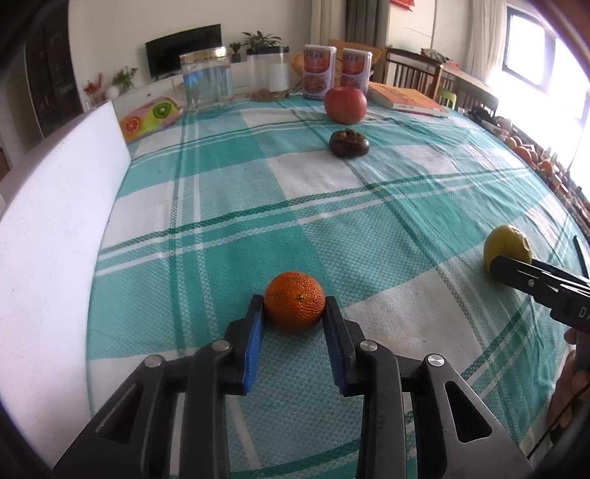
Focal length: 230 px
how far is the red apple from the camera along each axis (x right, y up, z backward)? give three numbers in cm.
(7.6, 19.9, -27.4)
